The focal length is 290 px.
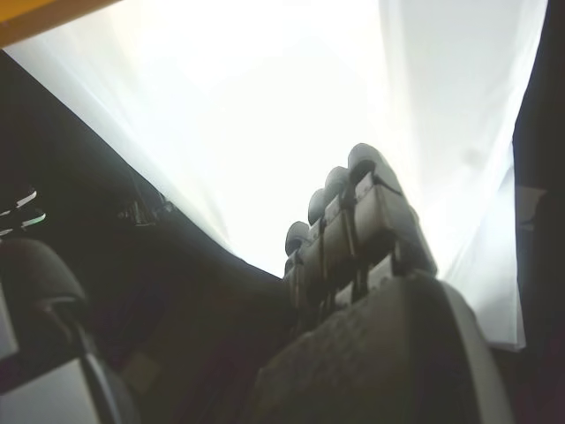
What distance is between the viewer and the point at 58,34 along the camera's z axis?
14.66 inches
